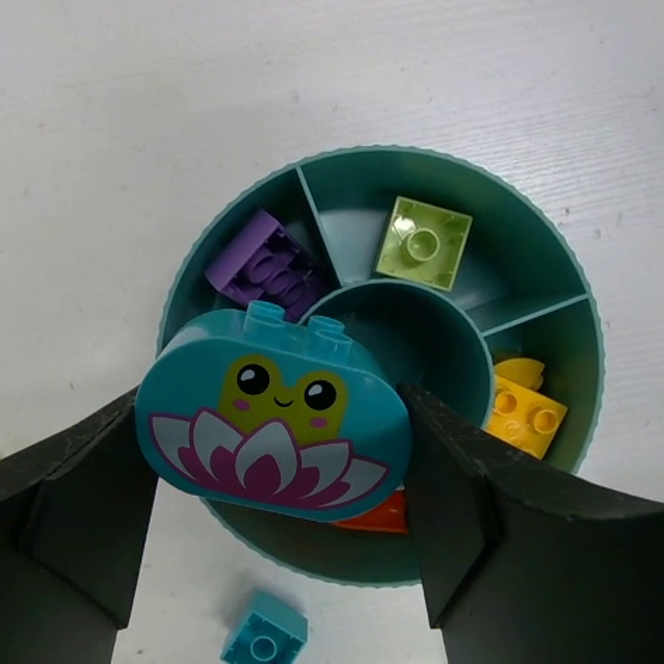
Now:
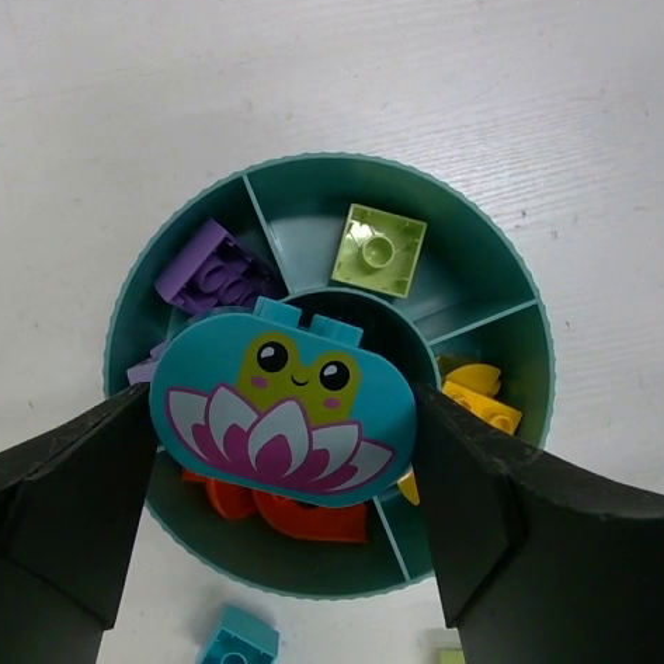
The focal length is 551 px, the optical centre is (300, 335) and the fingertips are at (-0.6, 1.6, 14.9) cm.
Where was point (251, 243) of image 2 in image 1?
[298, 235]
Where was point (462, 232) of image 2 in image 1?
[509, 225]
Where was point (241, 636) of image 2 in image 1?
[272, 621]
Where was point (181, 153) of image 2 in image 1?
[227, 145]
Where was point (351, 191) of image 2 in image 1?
[398, 184]
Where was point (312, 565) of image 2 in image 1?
[351, 551]
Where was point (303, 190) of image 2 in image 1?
[352, 182]
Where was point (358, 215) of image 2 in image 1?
[403, 208]
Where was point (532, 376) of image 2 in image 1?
[578, 371]
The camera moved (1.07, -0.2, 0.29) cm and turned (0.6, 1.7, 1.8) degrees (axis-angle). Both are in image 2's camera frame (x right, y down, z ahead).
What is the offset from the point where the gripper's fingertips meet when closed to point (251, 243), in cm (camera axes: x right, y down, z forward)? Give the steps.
In image 1: (298, 235)
Lens distortion: small
With the camera's turn undone = (298, 235) rotated by (-0.6, -1.7, -1.8) degrees = (279, 241)
Parallax in x = 279 - 251 = 28 px
Pixels from centre = 279 - 300 = -21 px
Depth = (focal length × move right - pixels from centre × move ahead) / parallax = (551 × 1.07 - (-21) × 0.29) / 28 = (589.57 - (-6.09)) / 28 = 595.66 / 28 = 21.3 cm
Right of the camera = (x - centre x) × depth / focal length = (251 - 300) × 21.3 / 551 = -1.9 cm
Down from the camera = (y - centre y) × depth / focal length = (243 - 335) × 21.3 / 551 = -3.6 cm
From the fingertips = (right, down, depth) - fingertips = (-1.9, -3.6, 21.3) - (-0.6, 1.6, 14.9) = (-1.3, -5.2, 6.4) cm
If I closed now, would that point be between the fingertips? no
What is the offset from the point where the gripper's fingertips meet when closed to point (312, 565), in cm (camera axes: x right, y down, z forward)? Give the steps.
In image 1: (351, 551)
Lens distortion: small
With the camera's turn undone = (351, 551) rotated by (-0.6, -1.7, -1.8) degrees = (342, 556)
Parallax in x = 342 - 312 = 30 px
Pixels from centre = 342 - 300 = 42 px
Depth = (focal length × move right - pixels from centre × move ahead) / parallax = (551 × 1.07 - 42 × 0.29) / 30 = (589.57 - 12.18) / 30 = 577.39 / 30 = 19.2 cm
Right of the camera = (x - centre x) × depth / focal length = (312 - 300) × 19.2 / 551 = 0.4 cm
Down from the camera = (y - centre y) × depth / focal length = (565 - 335) × 19.2 / 551 = 8.0 cm
From the fingertips = (right, down, depth) - fingertips = (0.4, 8.0, 19.2) - (-0.6, 1.6, 14.9) = (1.0, 6.4, 4.3) cm
If I closed now, would that point be between the fingertips? no
